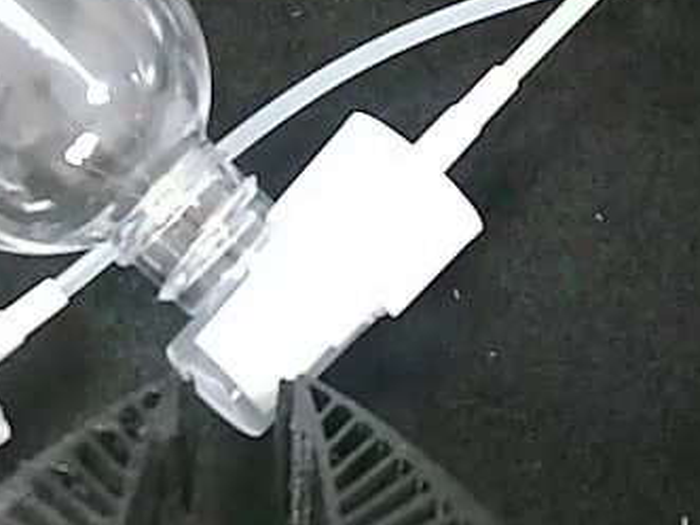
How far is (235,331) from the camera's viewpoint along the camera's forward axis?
0.12 m

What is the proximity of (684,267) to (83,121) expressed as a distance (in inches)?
3.46

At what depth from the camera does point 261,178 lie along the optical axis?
140mm

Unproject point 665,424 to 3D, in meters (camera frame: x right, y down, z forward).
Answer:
(0.045, 0.023, 0.142)

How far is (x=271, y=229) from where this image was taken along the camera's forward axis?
12.6cm

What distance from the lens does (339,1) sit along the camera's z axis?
0.14 m

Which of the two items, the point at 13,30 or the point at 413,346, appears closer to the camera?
the point at 13,30

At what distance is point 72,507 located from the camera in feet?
0.33

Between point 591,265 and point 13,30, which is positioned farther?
point 591,265

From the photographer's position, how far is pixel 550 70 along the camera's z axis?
0.14 m

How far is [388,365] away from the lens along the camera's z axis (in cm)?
14.0

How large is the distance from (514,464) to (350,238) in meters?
0.04

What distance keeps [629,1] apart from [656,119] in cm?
1.8

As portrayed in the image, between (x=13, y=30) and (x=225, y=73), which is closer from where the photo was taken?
(x=13, y=30)

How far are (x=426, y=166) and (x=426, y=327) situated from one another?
0.086 feet

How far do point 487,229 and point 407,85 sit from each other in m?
0.02

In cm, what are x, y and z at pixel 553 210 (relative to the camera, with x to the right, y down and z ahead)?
(2.9, -0.8, 14.3)

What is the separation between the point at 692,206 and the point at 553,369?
32 mm

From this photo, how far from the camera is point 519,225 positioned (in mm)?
142

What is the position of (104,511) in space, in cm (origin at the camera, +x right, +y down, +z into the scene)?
(-2.6, 2.7, 10.1)

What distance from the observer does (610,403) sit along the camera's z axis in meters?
0.14
